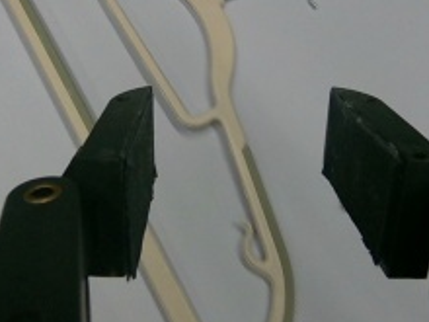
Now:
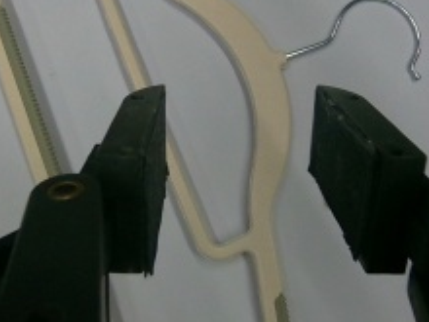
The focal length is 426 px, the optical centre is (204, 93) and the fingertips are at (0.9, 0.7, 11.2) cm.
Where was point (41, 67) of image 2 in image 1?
[49, 16]
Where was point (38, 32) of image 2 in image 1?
out of view
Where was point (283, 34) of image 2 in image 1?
out of view
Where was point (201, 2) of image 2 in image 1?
out of view
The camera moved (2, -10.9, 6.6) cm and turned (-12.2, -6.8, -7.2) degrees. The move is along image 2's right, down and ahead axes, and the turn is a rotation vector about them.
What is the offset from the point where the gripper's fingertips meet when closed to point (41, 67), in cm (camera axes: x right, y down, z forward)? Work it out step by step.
Match in image 1: (49, 16)
Lens distortion: small
With the camera's turn undone = (49, 16) rotated by (12.2, 6.8, 7.2) degrees = (113, -95)
Shift in y = -95 − 67 = -162 px
Pixels from centre = -95 − 93 = -188 px
Depth = (focal length × move down − pixels from centre × move ahead) / shift = (426 × (-10.9) − (-188) × 6.6) / (-162) = (-4643.4 − (-1240.8)) / (-162) = -3402.6 / (-162) = 21.0 cm
Right of the camera = (x − centre x) × depth / focal length = (41 − 204) × 21.0 / 426 = -8.0 cm
Down from the camera = (y − centre y) × depth / focal length = (67 − 93) × 21.0 / 426 = -1.3 cm
From the fingertips = (right, down, depth) − fingertips = (-8.0, -1.3, 21.0) − (0.9, 0.7, 11.2) = (-8.9, -2.0, 9.8) cm
Would the fingertips close on that exact spot? no
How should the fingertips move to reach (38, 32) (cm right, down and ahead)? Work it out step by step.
Match in image 1: out of view, so can't triangulate
Estimated depth ≈ 21.4 cm
Right of the camera = (x − centre x) × depth / focal length = (38 − 204) × 21.4 / 426 = -8.3 cm
Down from the camera = (y − centre y) × depth / focal length = (32 − 93) × 21.4 / 426 = -3.1 cm
From the fingertips = (right, down, depth) − fingertips = (-8.3, -3.1, 21.4) − (0.9, 0.7, 11.2) = (-9.2, -3.8, 10.2) cm
Would the fingertips close on that exact spot? no
